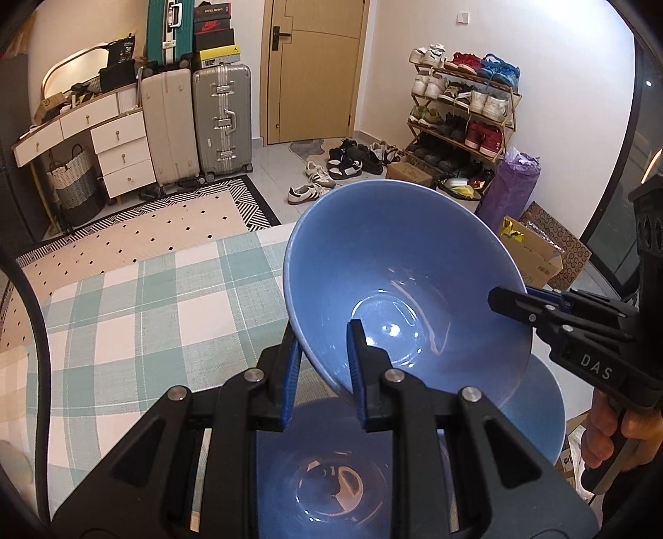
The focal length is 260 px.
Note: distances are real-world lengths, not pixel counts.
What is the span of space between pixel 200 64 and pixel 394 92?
1830mm

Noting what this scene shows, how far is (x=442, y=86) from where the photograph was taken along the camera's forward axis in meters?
1.40

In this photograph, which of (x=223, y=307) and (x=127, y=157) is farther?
(x=127, y=157)

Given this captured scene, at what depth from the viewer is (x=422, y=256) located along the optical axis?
0.724 feet

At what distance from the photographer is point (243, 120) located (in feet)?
5.36

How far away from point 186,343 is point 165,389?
0.08 metres

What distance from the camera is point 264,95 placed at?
2.09 m

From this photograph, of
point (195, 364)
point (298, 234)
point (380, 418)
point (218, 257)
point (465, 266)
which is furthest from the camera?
point (218, 257)

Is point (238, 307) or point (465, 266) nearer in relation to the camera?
point (465, 266)

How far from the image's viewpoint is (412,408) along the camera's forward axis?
0.06 m

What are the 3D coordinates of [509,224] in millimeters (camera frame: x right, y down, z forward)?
(964, -185, 1059)

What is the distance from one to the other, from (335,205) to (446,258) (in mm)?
117

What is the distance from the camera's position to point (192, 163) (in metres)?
1.67

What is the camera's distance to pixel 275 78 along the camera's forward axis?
1999 millimetres

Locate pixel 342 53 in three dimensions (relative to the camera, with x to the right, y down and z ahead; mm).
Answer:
(189, -2214, 2057)

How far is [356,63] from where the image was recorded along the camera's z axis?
86.58 inches

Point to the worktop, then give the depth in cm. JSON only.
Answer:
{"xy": [136, 306], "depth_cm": 36.1}

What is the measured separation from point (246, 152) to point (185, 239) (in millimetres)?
902
